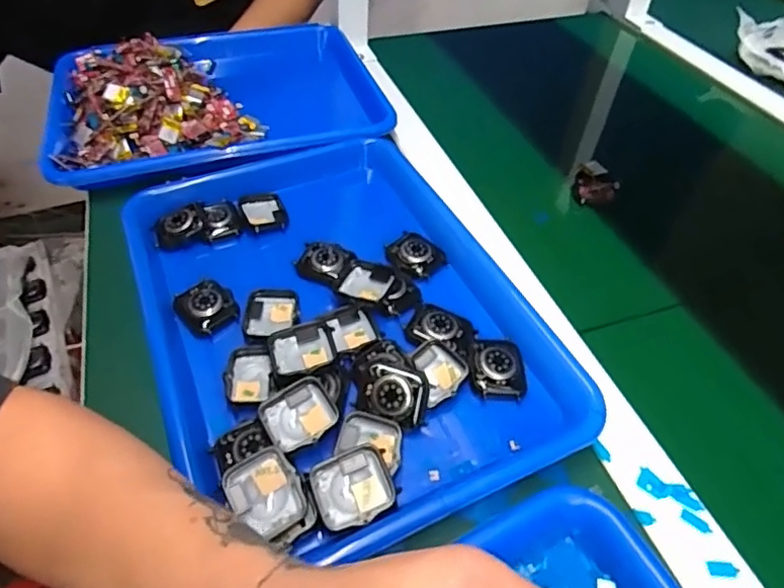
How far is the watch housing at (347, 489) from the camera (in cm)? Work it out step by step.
Opposite edges: (316, 504), (391, 477)
Actual span ~ 4.5 cm
Span in the image = sqrt((391 - 316)**2 + (504 - 477)**2) = 80 px
Focal length ~ 570 px
Depth = focal length * actual span / span in the image = 570 * 4.5 / 80 = 32.1 cm
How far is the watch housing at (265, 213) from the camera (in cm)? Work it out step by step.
Opposite edges: (240, 213), (286, 213)
Actual span ~ 4.2 cm
Span in the image = 286 - 240 = 46 px
Depth = focal length * actual span / span in the image = 570 * 4.2 / 46 = 52.0 cm
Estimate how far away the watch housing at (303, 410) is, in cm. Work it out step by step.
Opposite edges: (268, 436), (328, 397)
Actual span ~ 4.4 cm
Span in the image = sqrt((328 - 268)**2 + (436 - 397)**2) = 72 px
Depth = focal length * actual span / span in the image = 570 * 4.4 / 72 = 34.8 cm
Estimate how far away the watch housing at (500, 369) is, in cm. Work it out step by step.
Opposite edges: (496, 339), (496, 398)
Actual span ~ 4.0 cm
Span in the image = 398 - 339 = 59 px
Depth = focal length * actual span / span in the image = 570 * 4.0 / 59 = 38.6 cm
